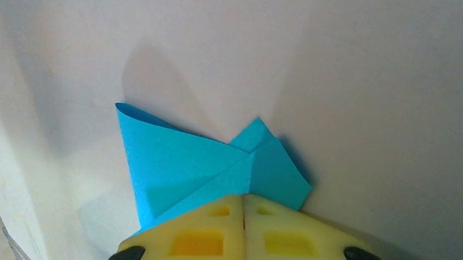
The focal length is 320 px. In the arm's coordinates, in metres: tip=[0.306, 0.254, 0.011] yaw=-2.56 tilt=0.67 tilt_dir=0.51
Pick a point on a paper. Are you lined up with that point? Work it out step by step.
Paper: pixel (182, 171)
Spot straight below the gripper: (249, 207)
Error right in the image ≈ -0.027 m
Error up in the image ≈ 0.000 m
Image right, in the arm's axes = (cos(yaw), sin(yaw)) = (cos(-2.56), sin(-2.56)) = (-0.836, -0.549)
Image up, in the arm's axes = (-sin(yaw), cos(yaw)) = (0.549, -0.836)
Move = error right · image right + error up · image up = -0.027 · (-0.836, -0.549) + 0.000 · (0.549, -0.836) = (0.023, 0.015) m
Goal = tip + move = (0.306, 0.254) + (0.023, 0.015) = (0.329, 0.269) m
Length of the move = √(0.023² + 0.015²) = 0.027 m
Lined up (within 0.02 m)? 0.027 ≥ 0.02, so no
